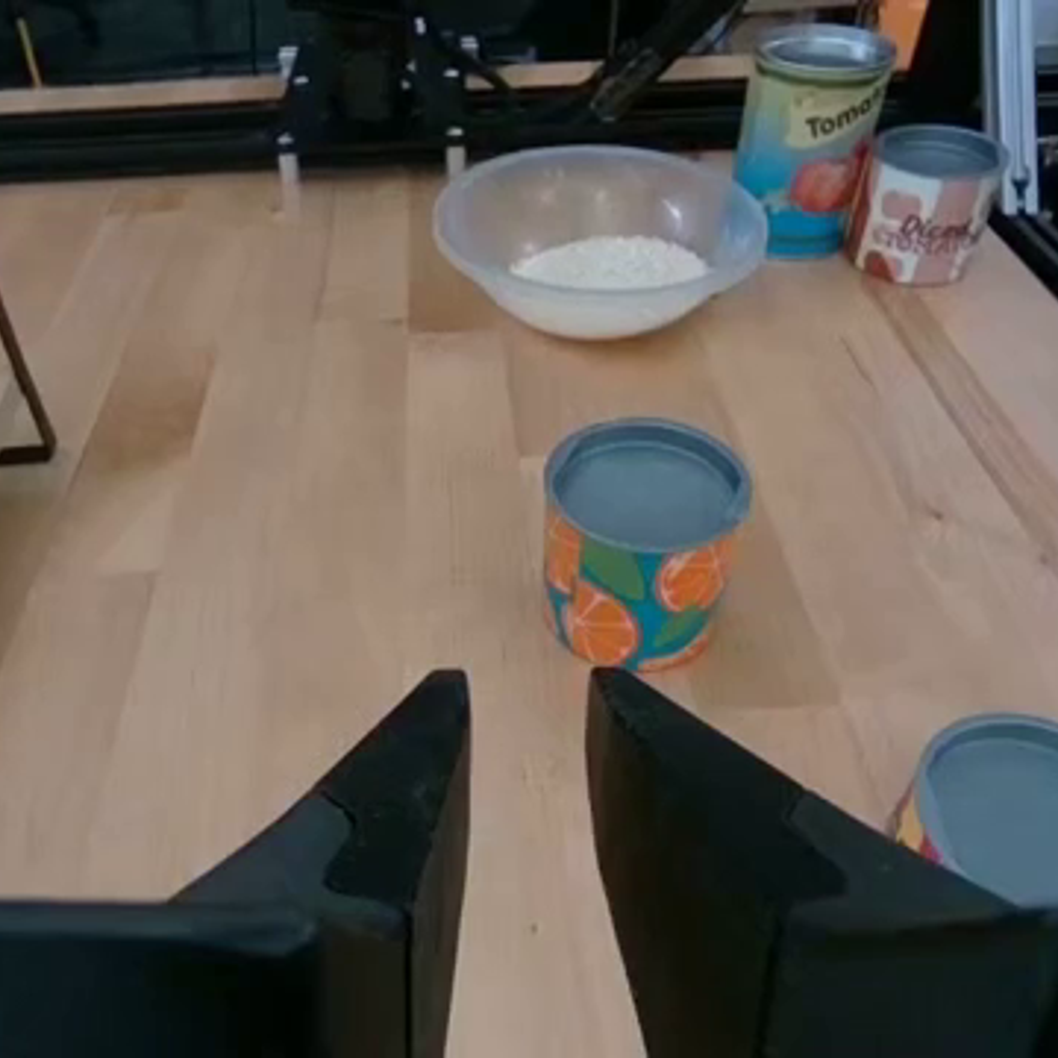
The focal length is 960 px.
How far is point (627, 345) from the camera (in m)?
0.46
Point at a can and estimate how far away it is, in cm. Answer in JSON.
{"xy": [821, 63], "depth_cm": 44.8}
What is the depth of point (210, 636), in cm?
33.5
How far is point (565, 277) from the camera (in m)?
0.48
